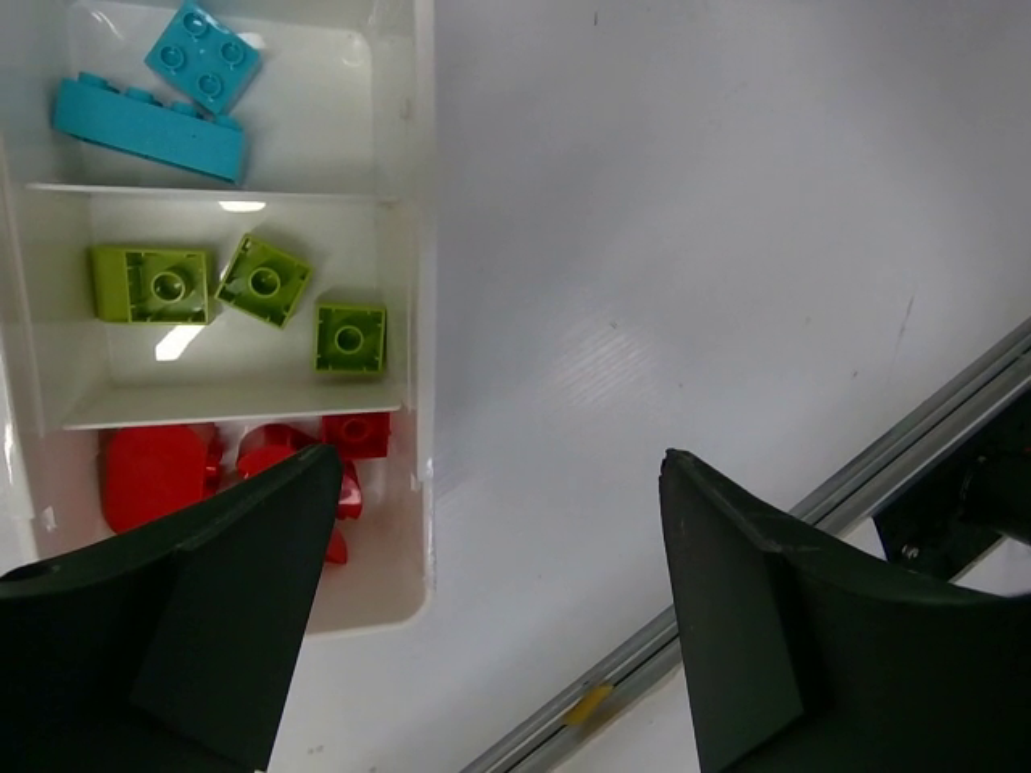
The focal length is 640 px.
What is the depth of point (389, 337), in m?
0.30
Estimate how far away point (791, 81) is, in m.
0.37
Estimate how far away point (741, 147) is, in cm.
36.7
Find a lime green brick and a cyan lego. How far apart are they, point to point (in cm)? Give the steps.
Lime green brick: pixel (263, 285), depth ≈ 28.2 cm
Cyan lego: pixel (198, 55), depth ≈ 25.2 cm
Gap across the image ≈ 8.9 cm
Depth gap = 28.2 - 25.2 = 3.0 cm
Straight-line distance = √(gap across the image² + depth gap²) = √(8.9² + 3.0²) = 9.4 cm
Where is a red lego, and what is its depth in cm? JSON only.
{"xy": [158, 467], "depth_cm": 27.2}
